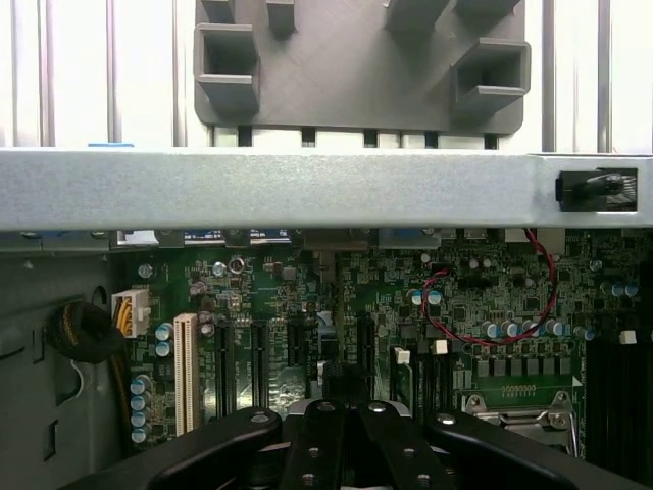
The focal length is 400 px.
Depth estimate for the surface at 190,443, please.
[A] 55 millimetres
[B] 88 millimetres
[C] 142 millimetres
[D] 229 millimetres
[B] 88 millimetres
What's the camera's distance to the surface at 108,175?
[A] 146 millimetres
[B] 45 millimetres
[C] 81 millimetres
[C] 81 millimetres
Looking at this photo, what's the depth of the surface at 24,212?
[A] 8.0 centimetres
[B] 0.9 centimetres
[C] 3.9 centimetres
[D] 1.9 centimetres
[A] 8.0 centimetres
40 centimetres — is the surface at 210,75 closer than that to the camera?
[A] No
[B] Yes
[B] Yes
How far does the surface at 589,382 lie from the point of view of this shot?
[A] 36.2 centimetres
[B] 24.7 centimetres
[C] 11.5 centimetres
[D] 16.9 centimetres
[B] 24.7 centimetres
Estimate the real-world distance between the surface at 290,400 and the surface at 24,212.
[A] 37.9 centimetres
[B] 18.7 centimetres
[B] 18.7 centimetres
